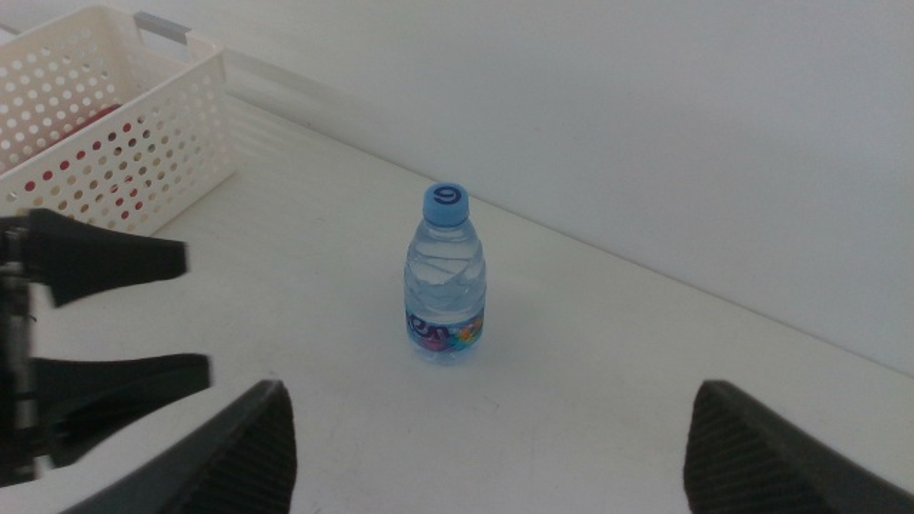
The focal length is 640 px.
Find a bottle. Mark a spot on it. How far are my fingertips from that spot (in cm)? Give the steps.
Where the fingertips would meet: at (487, 434), depth ≈ 11.9 cm
Bottle: at (446, 263), depth ≈ 46.5 cm
Forward = object depth − fingertip depth = 46.5 − 11.9 = 34.6 cm
Right of the fingertips ≈ -0.8 cm
Down from the fingertips ≈ -3.0 cm
Distance = √(forward² + right² + down²) = √(34.6² + (-0.8)² + (-3.0)²) = 34.7 cm
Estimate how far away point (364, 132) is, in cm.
73.1
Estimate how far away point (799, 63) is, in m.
0.453
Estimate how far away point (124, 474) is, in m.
0.466
